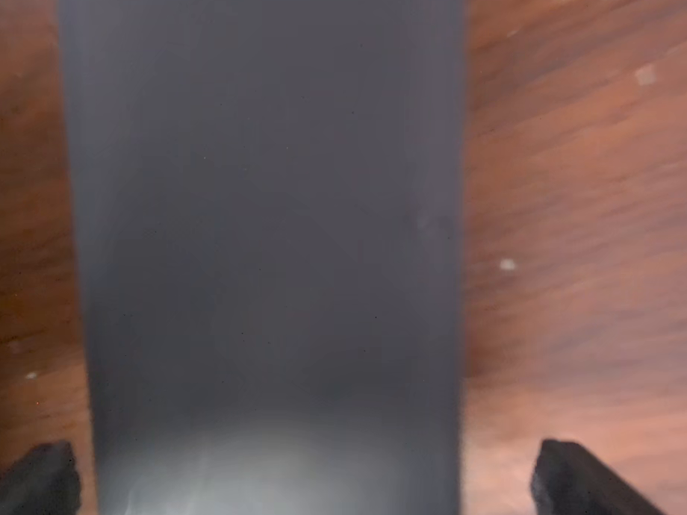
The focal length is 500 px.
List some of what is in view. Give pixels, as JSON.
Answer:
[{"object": "black pencil case", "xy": [260, 128]}]

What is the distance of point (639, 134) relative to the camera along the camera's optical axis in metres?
0.108

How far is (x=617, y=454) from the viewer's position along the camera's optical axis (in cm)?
12.2

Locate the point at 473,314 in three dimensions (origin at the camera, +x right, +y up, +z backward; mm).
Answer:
(27, -10, -114)

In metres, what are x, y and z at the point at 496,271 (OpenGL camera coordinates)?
(0.031, -0.002, -0.112)

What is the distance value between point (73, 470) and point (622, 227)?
11.5cm

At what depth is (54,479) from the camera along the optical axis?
83 mm

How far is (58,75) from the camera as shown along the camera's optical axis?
0.096m

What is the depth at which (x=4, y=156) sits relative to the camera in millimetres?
99

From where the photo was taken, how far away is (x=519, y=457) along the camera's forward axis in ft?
0.397

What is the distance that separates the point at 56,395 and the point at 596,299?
119 mm

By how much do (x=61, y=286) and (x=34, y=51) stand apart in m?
0.048

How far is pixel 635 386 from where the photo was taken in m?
0.119

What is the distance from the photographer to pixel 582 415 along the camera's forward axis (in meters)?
0.120

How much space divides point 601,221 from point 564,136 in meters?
0.018
